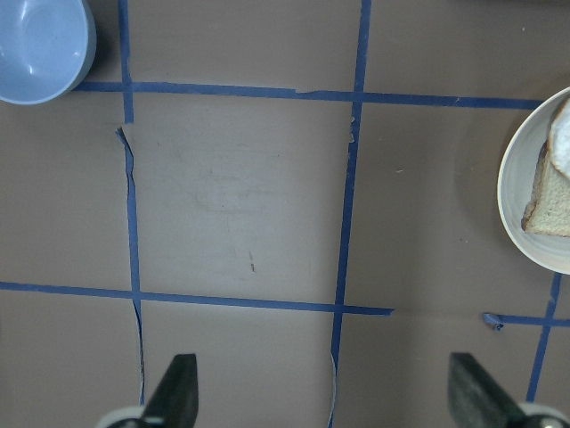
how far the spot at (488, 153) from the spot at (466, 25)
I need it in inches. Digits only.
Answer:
5.1
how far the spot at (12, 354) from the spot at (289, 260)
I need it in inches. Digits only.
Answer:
14.6
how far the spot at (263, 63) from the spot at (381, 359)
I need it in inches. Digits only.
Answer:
14.2
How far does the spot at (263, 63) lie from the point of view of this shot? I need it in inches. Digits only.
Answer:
16.4
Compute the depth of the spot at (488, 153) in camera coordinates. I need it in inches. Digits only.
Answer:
16.9
